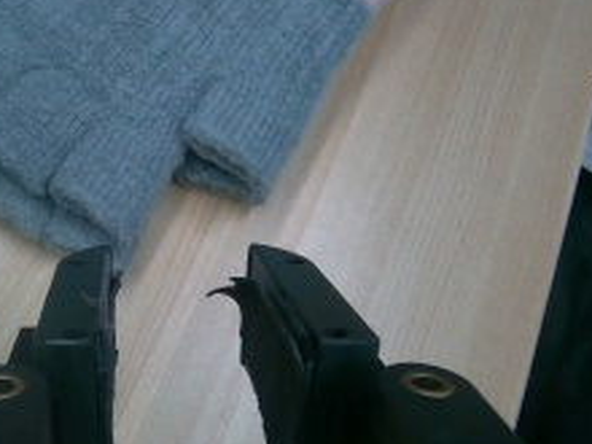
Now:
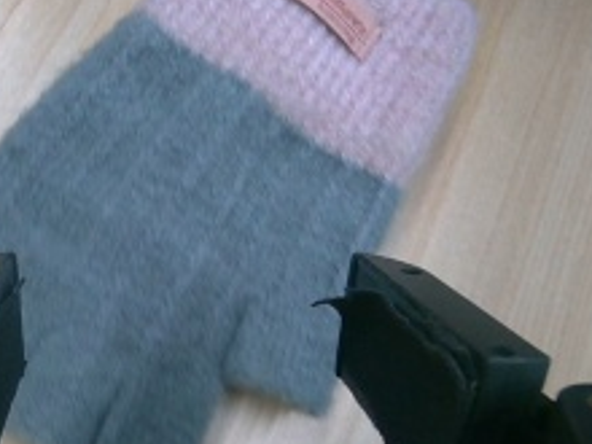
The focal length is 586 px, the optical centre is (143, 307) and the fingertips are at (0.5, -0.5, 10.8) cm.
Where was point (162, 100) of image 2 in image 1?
out of view
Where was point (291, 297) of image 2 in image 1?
[255, 84]
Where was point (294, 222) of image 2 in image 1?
[268, 19]
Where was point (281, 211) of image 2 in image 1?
[258, 8]
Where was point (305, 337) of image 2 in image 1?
[262, 119]
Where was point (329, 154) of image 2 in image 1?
out of view
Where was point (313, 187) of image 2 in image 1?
out of view
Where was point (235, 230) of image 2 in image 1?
[214, 12]
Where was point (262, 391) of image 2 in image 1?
[214, 149]
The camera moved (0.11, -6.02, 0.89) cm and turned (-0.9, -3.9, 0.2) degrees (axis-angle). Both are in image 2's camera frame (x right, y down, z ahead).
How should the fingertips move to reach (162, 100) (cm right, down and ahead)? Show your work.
In image 1: out of view, so can't triangulate
Estimated depth: about 17.2 cm
Right of the camera = (x - centre x) * depth / focal length = (162 - 143) * 17.2 / 586 = 0.6 cm
Down from the camera = (y - centre y) * depth / focal length = (100 - 307) * 17.2 / 586 = -6.1 cm
From the fingertips = (right, down, depth) - fingertips = (0.6, -6.1, 17.2) - (0.5, -0.5, 10.8) = (0.1, -5.6, 6.4) cm
Between the fingers? no
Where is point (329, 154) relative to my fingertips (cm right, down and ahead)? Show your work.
In image 1: out of view, so can't triangulate
Estimated depth: about 16.7 cm
Right of the camera = (x - centre x) * depth / focal length = (329 - 143) * 16.7 / 586 = 5.3 cm
Down from the camera = (y - centre y) * depth / focal length = (154 - 307) * 16.7 / 586 = -4.4 cm
From the fingertips = (right, down, depth) - fingertips = (5.3, -4.4, 16.7) - (0.5, -0.5, 10.8) = (4.8, -3.9, 5.9) cm
Between the fingers? no
